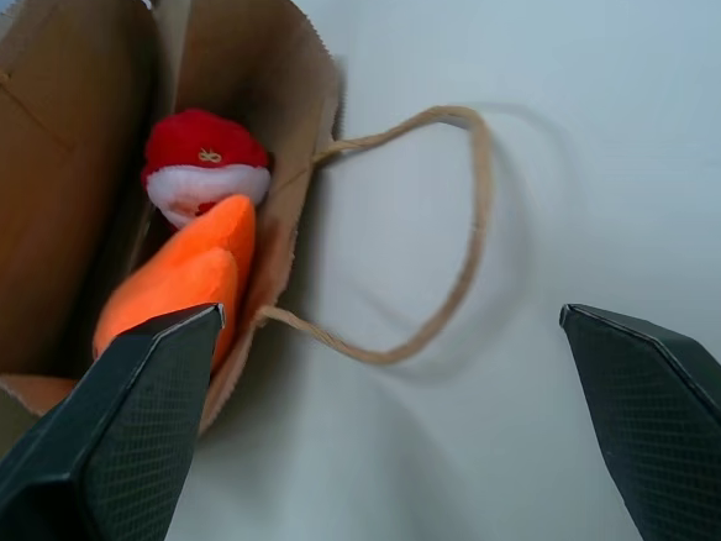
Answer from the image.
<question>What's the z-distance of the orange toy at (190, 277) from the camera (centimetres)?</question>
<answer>Around 17 cm</answer>
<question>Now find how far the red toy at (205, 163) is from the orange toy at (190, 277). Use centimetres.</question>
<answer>Around 6 cm</answer>
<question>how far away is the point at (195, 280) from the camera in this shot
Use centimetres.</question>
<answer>Around 17 cm</answer>
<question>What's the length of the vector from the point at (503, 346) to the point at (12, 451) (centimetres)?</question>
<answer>Around 9 cm</answer>
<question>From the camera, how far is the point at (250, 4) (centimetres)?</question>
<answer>Around 20 cm</answer>
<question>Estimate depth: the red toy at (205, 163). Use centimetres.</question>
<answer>Around 20 cm</answer>
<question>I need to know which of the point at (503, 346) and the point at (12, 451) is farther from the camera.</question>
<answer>The point at (503, 346)</answer>
